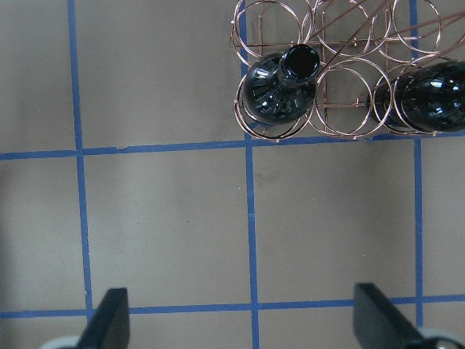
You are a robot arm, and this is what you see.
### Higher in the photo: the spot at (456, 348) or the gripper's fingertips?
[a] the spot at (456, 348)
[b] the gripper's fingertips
b

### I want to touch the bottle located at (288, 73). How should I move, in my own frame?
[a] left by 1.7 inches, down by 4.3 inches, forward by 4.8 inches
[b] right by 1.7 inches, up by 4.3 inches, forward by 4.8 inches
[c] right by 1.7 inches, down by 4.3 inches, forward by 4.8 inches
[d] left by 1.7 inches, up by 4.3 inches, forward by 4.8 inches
b

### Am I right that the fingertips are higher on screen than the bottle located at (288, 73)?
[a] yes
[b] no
b

